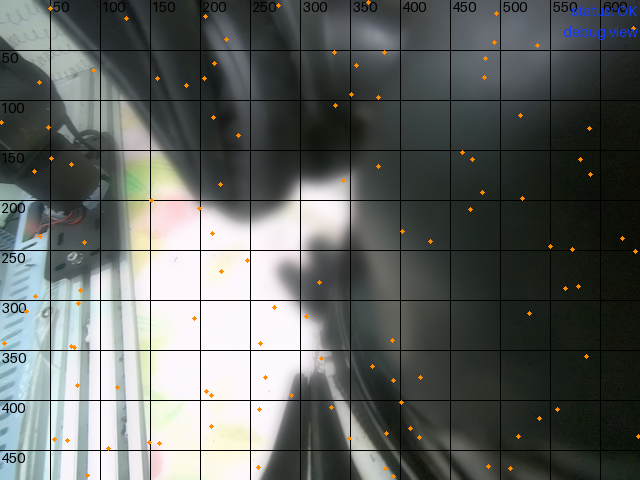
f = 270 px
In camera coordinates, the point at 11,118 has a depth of 8.1 inches.
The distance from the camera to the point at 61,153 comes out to 10.0 inches.
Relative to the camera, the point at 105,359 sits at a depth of 8.7 inches.
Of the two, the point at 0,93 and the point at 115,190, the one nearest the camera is the point at 0,93.
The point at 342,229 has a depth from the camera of 10.4 inches.
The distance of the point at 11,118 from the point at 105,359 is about 8.0 inches.
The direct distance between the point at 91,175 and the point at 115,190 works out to 1.1 inches.
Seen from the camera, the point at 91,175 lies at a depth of 11.1 inches.
